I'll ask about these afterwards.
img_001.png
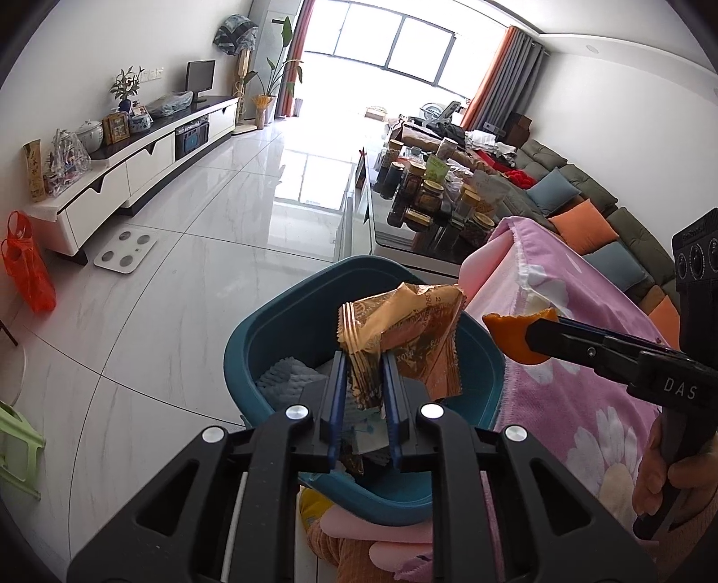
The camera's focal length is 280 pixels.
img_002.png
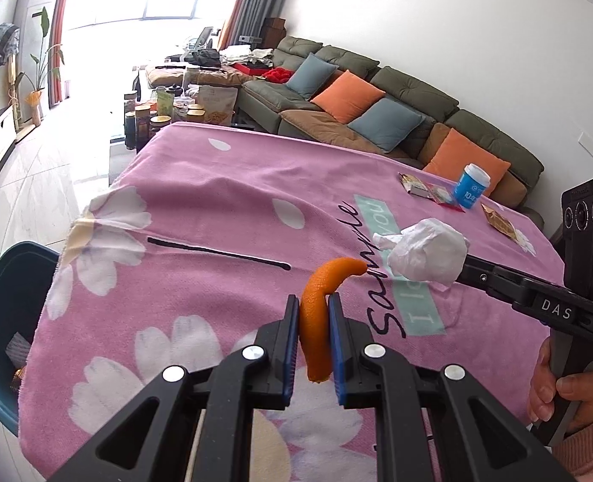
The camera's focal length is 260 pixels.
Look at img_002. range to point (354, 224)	0.282 meters.
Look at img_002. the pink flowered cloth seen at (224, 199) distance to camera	0.236 meters.
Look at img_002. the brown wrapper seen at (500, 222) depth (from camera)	0.415 meters.
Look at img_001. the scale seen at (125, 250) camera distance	0.929 meters.
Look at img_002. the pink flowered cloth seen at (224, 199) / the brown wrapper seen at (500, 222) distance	0.516 meters.
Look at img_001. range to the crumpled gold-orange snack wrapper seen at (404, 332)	0.127 meters.
